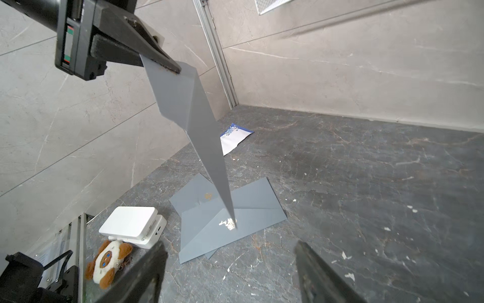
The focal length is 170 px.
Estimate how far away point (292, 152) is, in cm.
44.1
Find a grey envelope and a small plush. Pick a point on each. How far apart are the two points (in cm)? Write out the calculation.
Grey envelope: pixel (207, 234), depth ≈ 34.6 cm
Small plush: pixel (101, 269), depth ≈ 33.7 cm
Gap in the image plane ≈ 21.8 cm
Depth gap = 34.6 - 33.7 = 0.9 cm
Straight-line distance = √(gap in the image plane² + depth gap²) = √(21.8² + 0.9²) = 21.8 cm
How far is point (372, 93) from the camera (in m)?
0.425
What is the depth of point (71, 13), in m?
0.148
